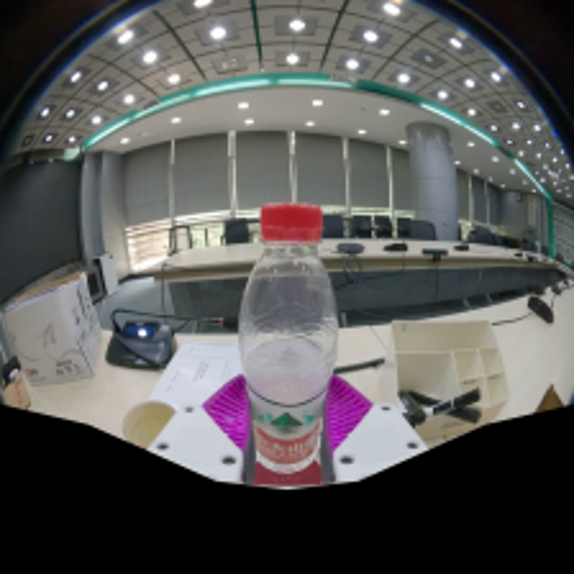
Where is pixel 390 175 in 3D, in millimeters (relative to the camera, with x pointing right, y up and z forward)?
(2750, 2964, 5029)

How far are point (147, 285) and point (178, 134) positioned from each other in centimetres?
318.9

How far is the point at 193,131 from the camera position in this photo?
3.522m

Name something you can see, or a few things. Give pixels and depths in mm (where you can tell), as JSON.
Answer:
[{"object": "white box", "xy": [52, 326]}, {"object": "clear water bottle", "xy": [288, 334]}, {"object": "pale table", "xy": [155, 385], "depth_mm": 354}]

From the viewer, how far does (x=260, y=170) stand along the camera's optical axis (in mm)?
4447

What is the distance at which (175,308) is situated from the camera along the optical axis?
6.164 ft

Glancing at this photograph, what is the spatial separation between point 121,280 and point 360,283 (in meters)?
4.663

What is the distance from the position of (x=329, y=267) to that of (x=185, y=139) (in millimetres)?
4656

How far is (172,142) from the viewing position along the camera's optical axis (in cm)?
372.4

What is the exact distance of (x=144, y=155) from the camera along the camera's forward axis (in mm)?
3627

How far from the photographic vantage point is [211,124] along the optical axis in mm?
3323

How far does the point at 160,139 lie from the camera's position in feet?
11.129

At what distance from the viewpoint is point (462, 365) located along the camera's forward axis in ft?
0.864

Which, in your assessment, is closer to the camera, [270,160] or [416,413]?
[416,413]

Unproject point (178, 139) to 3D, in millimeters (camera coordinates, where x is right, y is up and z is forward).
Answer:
(-2477, 3282, 3744)

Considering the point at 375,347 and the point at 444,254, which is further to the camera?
the point at 444,254

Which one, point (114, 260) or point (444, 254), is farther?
point (114, 260)

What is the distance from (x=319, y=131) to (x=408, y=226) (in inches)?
129.85
